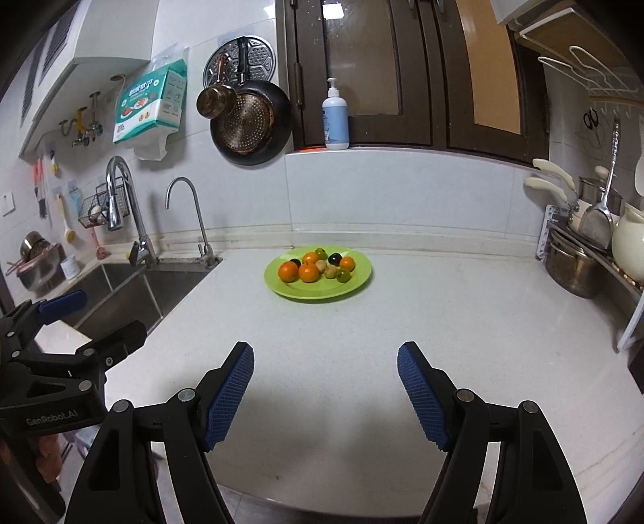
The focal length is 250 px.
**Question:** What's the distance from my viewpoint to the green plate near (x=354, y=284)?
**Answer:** approximately 17.8 in

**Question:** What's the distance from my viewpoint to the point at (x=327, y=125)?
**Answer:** approximately 19.9 in

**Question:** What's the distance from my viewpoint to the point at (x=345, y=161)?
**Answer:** approximately 21.1 in

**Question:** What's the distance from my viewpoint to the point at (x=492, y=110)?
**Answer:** approximately 17.3 in

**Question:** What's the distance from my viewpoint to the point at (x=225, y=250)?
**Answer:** approximately 27.2 in

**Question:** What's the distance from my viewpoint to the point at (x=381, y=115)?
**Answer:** approximately 20.4 in

